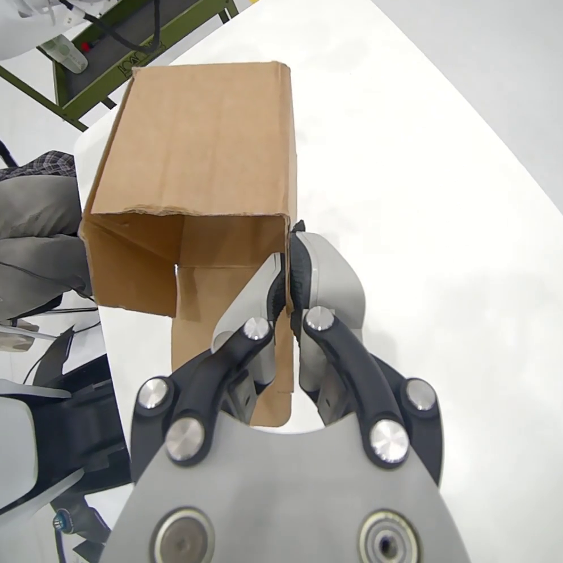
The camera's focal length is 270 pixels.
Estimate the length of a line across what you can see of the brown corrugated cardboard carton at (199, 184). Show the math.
Real size ≈ 13.9 cm
Endpoints: (156, 313), (241, 63)
Apparent size = √((241 − 156)² + (313 − 63)²) = 264 px
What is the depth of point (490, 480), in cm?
23.3
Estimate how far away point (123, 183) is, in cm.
11.1
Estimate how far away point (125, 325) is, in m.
0.407
